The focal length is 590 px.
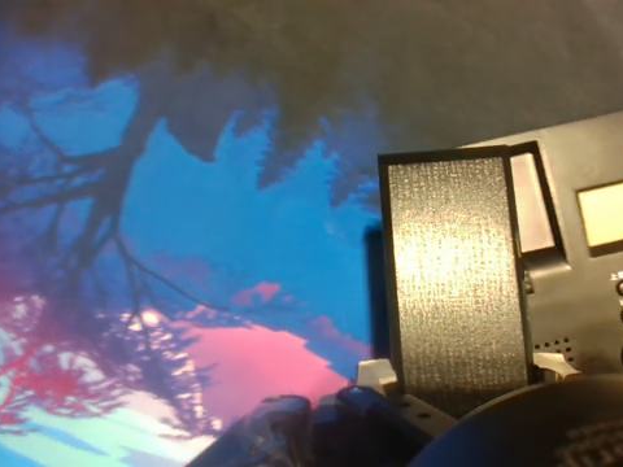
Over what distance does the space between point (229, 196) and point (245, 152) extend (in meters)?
0.025

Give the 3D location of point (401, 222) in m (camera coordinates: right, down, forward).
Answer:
(0.029, -0.004, 0.187)

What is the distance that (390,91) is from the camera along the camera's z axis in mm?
306

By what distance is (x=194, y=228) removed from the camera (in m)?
0.305

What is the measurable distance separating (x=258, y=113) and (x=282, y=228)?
0.063 metres

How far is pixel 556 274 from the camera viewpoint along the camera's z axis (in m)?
0.238

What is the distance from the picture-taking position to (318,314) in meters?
0.292

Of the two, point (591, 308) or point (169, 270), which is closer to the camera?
point (591, 308)

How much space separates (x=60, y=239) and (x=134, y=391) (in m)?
0.086

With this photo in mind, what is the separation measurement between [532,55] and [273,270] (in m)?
0.175

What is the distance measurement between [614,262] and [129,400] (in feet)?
0.763

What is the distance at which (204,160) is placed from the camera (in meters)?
0.310

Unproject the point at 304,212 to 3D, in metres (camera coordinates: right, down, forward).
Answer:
(-0.004, -0.011, 0.301)

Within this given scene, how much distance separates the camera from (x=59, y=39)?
12.95 inches

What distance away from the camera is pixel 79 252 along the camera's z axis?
0.309m

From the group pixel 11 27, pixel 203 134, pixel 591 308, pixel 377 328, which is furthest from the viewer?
pixel 11 27

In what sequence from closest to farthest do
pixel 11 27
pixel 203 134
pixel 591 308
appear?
pixel 591 308 → pixel 203 134 → pixel 11 27

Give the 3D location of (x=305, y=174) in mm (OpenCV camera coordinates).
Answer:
(-3, -30, 304)

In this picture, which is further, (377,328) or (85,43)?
(85,43)

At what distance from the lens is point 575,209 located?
0.240 metres

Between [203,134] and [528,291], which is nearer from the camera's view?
[528,291]

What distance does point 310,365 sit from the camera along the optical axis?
0.289 meters

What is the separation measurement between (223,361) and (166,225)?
0.075 metres
